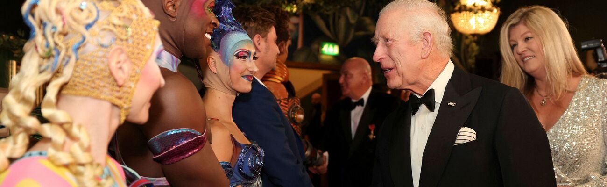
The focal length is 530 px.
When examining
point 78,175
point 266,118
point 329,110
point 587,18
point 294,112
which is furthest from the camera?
point 587,18

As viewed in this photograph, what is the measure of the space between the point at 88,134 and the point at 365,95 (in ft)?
15.6

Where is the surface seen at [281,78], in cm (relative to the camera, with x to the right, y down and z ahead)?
(-15, -10, 362)

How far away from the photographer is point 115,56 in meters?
1.13

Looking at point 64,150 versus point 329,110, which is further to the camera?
point 329,110

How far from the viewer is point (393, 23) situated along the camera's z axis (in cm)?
237

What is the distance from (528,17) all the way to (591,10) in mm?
5129

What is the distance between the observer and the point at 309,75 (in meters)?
8.13

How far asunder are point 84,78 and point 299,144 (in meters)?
1.91

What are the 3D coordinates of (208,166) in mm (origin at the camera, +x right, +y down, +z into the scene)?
(-266, 203, 1491)

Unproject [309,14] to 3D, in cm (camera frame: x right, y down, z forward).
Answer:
(8, -115, 773)

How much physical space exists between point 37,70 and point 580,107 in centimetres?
259

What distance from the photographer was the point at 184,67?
4836 millimetres

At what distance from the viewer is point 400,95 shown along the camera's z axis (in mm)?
6555

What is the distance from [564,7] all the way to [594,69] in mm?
4065

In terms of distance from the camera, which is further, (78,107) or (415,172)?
(415,172)

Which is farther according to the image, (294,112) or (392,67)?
(294,112)

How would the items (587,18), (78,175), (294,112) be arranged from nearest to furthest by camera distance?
(78,175) → (294,112) → (587,18)

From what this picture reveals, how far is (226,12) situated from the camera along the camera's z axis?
222 centimetres

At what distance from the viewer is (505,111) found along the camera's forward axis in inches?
79.8

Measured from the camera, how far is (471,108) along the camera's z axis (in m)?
2.13

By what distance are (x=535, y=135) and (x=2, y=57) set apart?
12.5ft

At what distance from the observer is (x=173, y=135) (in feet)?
4.67
